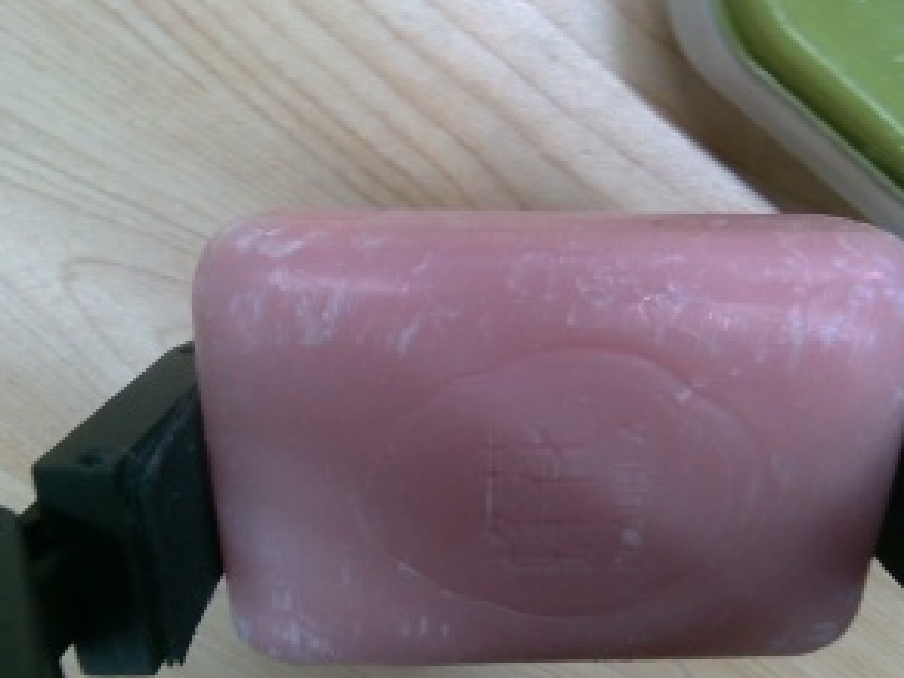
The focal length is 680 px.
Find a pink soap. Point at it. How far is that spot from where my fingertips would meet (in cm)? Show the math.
Where the fingertips would meet: at (553, 379), depth ≈ 11.2 cm
Pink soap: at (558, 410), depth ≈ 6.4 cm
Ahead = object depth − fingertip depth = 6.4 − 11.2 = -4.8 cm
Right of the fingertips ≈ -0.3 cm
Down from the fingertips ≈ 0.0 cm
Straight-line distance = √(ahead² + right² + down²) = √((-4.8)² + (-0.3)² + 0.0²) = 4.8 cm
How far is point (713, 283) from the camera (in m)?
0.060
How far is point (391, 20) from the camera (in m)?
0.116
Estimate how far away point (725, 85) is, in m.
0.116
